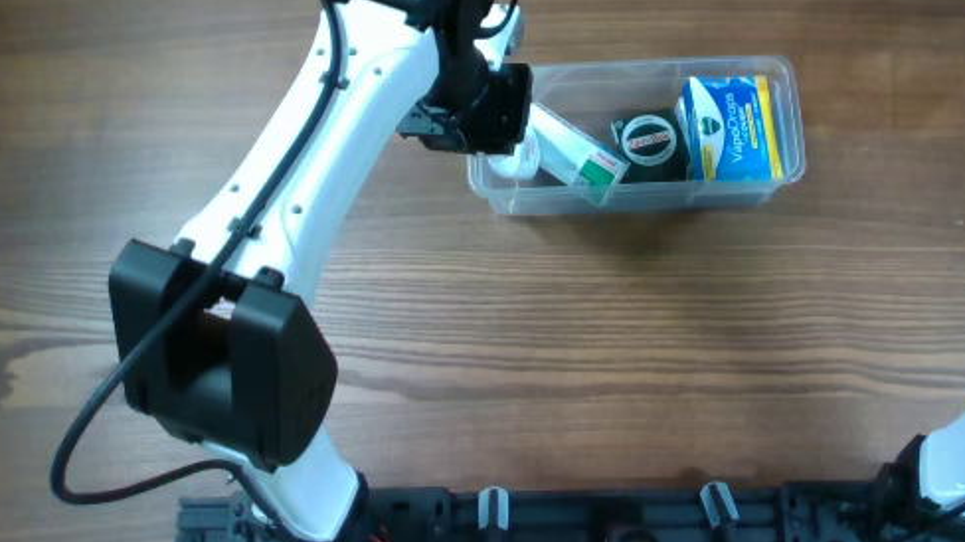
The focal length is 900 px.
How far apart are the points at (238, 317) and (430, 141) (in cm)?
30.7
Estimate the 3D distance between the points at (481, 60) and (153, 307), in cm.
30.4
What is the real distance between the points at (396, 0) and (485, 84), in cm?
15.5
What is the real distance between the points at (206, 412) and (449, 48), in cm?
25.0
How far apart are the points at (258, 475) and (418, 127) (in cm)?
28.2
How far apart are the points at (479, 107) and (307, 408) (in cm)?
27.3
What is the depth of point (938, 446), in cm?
67.6
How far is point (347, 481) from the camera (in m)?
0.669
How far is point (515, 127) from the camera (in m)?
0.687
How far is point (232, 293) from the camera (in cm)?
45.7
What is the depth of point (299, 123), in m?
0.474
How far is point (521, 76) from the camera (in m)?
0.702
